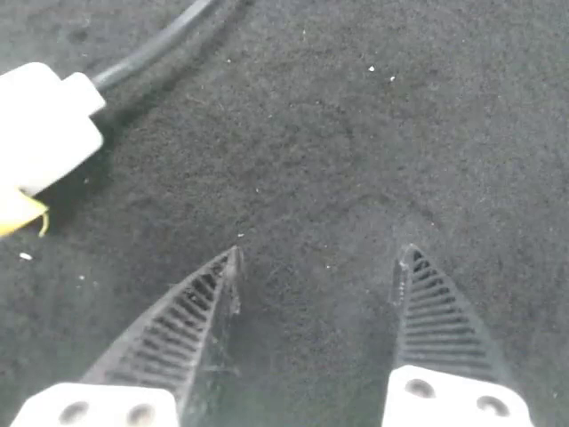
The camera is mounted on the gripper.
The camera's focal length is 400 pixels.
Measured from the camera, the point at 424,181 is 150 millimetres away.
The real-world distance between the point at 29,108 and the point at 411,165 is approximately 126 millimetres.
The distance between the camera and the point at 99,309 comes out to 134 millimetres.
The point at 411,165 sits 150 millimetres from the camera.
